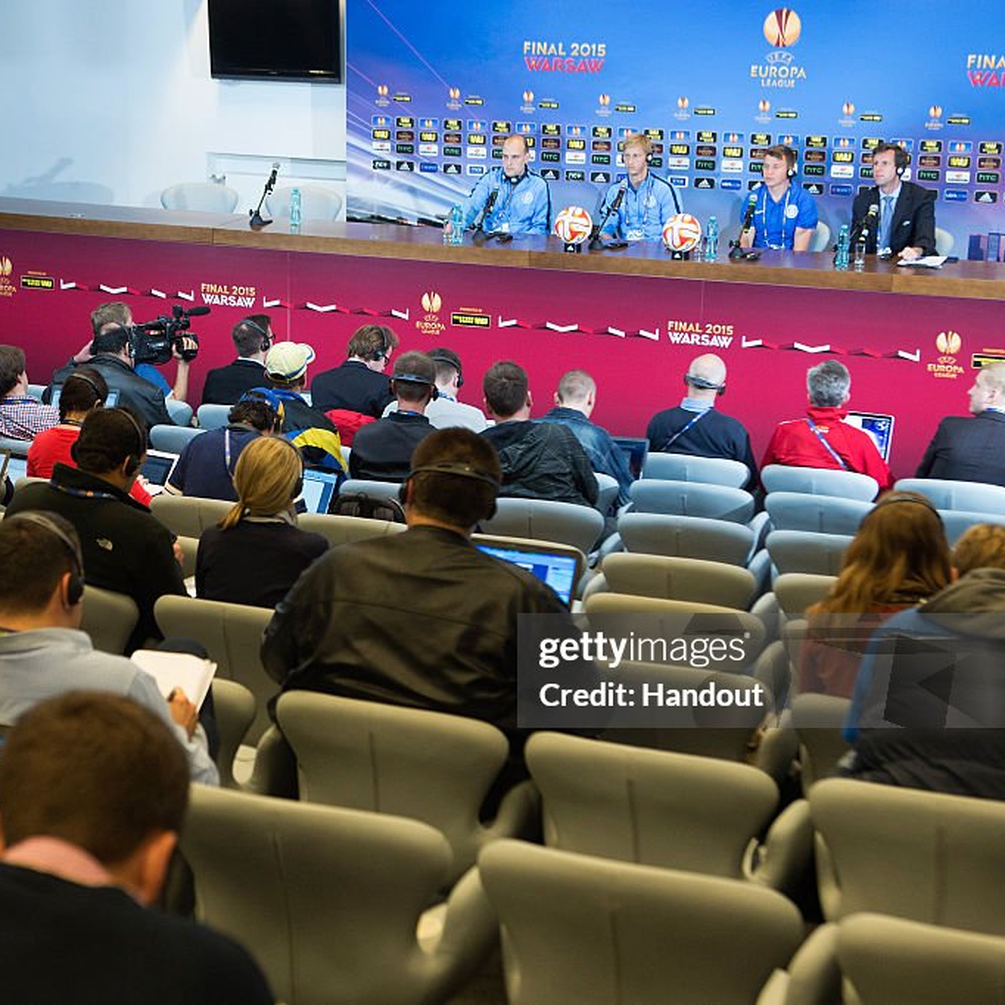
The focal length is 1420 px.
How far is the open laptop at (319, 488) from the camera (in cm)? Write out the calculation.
Opposite edges: (322, 471), (314, 513)
True size across the line of sight ≈ 15.6 cm
Size in pixels = sqrt((322 - 314)^2 + (513 - 471)^2) = 43 px
Depth = focal length * true size / size in pixels = 1420 * 15.6 / 43 = 515.2 cm
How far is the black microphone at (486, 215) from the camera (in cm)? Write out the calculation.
Opposite edges: (495, 189), (484, 235)
True size across the line of sight ≈ 31.8 cm
Size in pixels = sqrt((495 - 484)^2 + (235 - 189)^2) = 47 px
Depth = focal length * true size / size in pixels = 1420 * 31.8 / 47 = 960.8 cm
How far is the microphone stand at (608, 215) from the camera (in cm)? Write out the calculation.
Opposite edges: (620, 181), (616, 247)
True size across the line of sight ≈ 38.6 cm
Size in pixels = sqrt((620 - 616)^2 + (247 - 181)^2) = 66 px
Depth = focal length * true size / size in pixels = 1420 * 38.6 / 66 = 830.5 cm
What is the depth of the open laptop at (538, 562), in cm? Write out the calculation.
Opposite edges: (472, 535), (575, 601)
True size across the line of sight ≈ 33.9 cm
Size in pixels = sqrt((575 - 472)^2 + (601 - 535)^2) = 122 px
Depth = focal length * true size / size in pixels = 1420 * 33.9 / 122 = 394.6 cm
